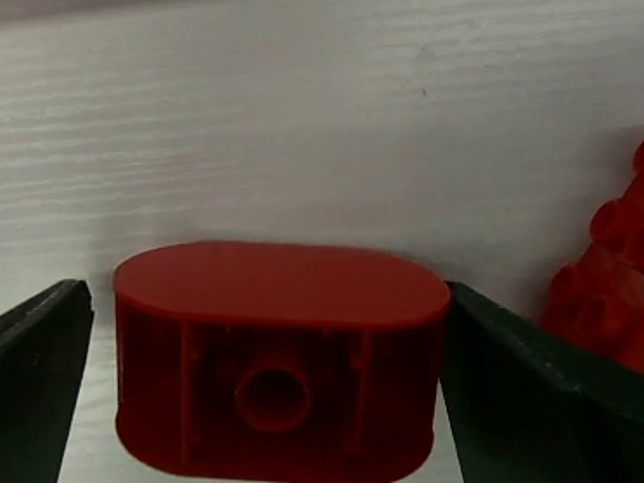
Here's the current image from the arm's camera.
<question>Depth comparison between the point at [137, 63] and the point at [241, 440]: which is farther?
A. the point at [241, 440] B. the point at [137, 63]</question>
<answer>B. the point at [137, 63]</answer>
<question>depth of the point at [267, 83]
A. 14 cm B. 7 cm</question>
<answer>A. 14 cm</answer>
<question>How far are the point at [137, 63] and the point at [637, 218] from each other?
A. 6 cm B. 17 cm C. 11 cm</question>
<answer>C. 11 cm</answer>
